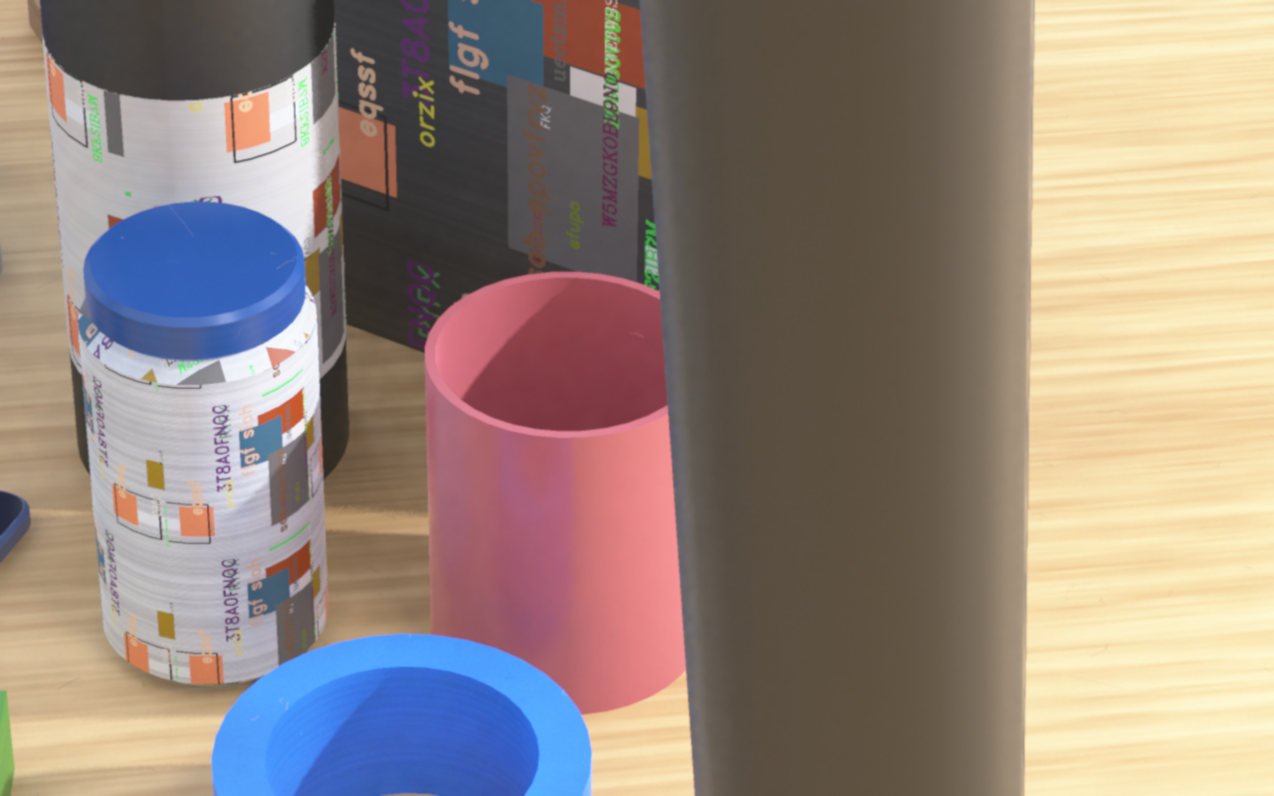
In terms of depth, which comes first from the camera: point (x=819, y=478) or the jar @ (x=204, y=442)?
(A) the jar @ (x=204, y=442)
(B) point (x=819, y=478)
B
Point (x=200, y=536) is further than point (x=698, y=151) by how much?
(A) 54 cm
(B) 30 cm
A
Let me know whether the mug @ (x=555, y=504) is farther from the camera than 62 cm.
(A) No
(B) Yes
B
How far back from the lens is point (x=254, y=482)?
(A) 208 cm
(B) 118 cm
B
